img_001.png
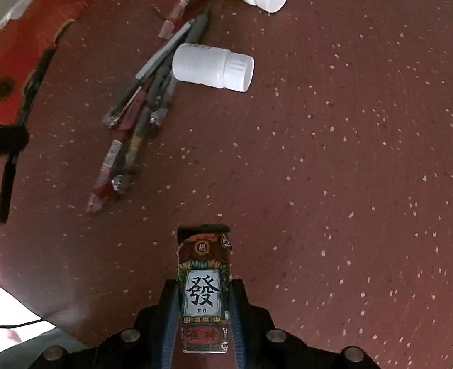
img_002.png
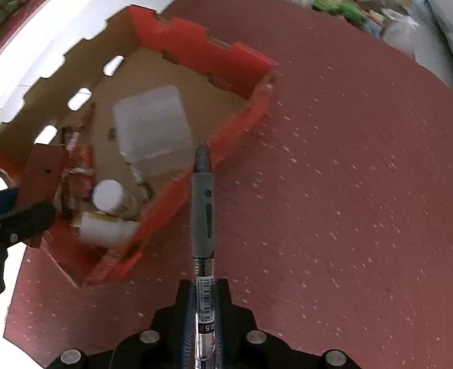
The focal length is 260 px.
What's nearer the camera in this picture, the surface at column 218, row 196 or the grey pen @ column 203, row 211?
the grey pen @ column 203, row 211
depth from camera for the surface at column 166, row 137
22cm
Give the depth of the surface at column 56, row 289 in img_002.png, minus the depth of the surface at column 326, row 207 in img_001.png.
5cm
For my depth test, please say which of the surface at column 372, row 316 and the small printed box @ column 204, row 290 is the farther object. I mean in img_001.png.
the surface at column 372, row 316
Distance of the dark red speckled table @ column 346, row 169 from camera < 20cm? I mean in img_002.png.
no
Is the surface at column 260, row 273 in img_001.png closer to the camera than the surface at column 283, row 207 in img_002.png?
yes
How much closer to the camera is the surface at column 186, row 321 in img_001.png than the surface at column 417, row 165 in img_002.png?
20cm
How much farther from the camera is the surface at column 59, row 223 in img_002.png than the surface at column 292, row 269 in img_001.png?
6cm
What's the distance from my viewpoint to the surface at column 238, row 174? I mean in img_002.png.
30cm
